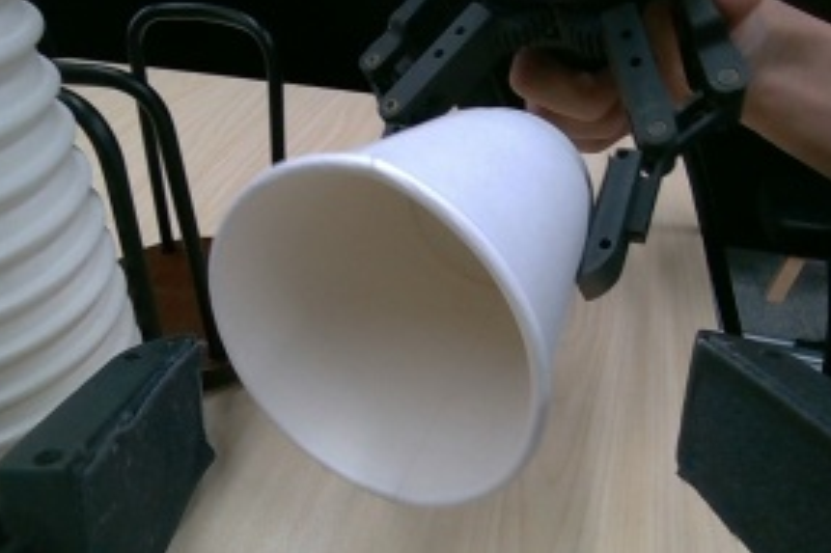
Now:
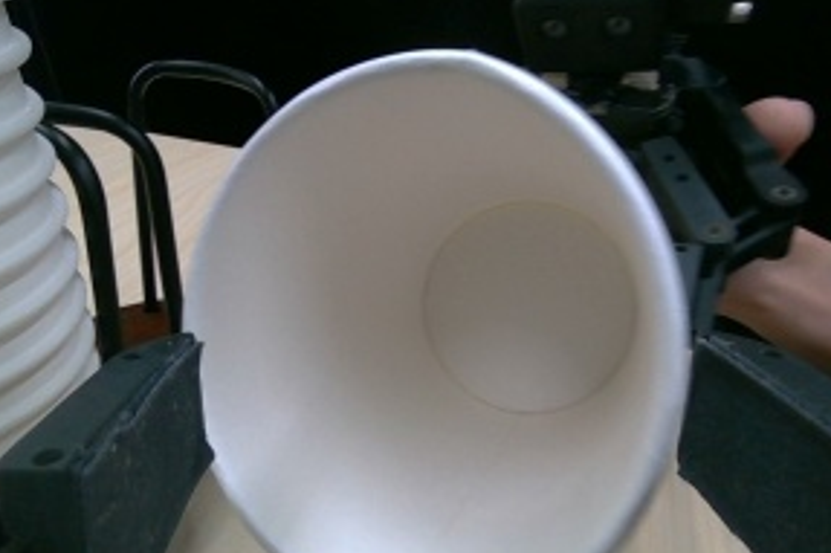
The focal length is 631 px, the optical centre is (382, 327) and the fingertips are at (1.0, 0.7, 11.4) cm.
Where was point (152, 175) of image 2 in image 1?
[159, 122]
